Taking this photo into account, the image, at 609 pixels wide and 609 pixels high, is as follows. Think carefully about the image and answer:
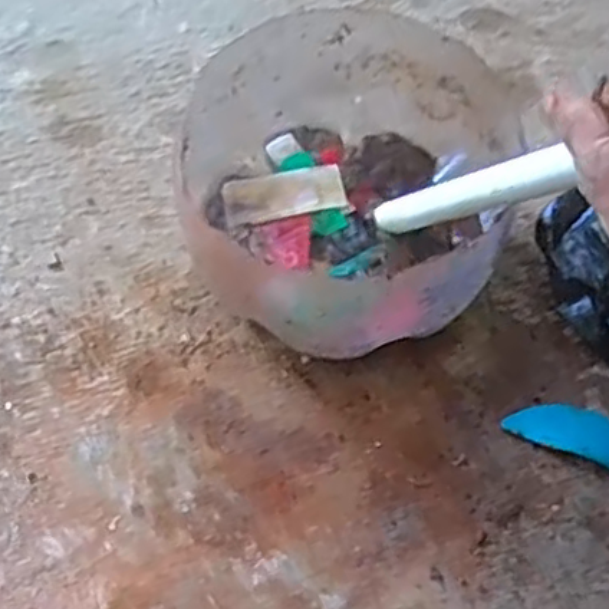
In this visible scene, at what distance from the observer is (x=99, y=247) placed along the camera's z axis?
27.82 inches

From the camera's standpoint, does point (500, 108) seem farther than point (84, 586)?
Yes

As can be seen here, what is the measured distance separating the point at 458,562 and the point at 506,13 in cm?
54.8

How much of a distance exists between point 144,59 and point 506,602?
0.578 metres

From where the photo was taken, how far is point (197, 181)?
69.7 cm

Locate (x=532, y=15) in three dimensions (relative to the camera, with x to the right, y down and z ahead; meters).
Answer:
(0.217, -0.268, 0.864)

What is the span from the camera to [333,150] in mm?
729

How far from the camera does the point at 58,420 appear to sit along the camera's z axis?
61.9cm

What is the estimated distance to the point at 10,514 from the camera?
57.9 centimetres

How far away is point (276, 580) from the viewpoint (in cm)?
55.7

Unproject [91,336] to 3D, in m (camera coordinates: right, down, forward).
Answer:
(-0.166, 0.028, 0.657)

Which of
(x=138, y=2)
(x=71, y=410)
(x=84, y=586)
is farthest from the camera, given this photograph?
(x=138, y=2)

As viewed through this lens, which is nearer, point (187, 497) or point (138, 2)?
point (187, 497)

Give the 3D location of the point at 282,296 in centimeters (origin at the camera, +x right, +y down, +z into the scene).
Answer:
(-1.5, -0.2, 56.4)

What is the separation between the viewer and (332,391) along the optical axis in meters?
0.638

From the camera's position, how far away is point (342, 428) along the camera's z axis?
2.042 ft

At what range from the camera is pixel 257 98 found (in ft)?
2.340

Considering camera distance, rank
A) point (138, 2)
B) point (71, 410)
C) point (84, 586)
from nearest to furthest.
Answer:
point (84, 586)
point (71, 410)
point (138, 2)

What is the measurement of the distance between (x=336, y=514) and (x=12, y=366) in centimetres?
27.3

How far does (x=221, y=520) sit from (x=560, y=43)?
1.827 ft

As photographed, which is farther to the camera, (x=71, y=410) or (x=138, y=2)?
(x=138, y=2)

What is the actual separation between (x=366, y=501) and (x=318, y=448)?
0.055 meters

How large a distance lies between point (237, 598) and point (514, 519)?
0.207 meters
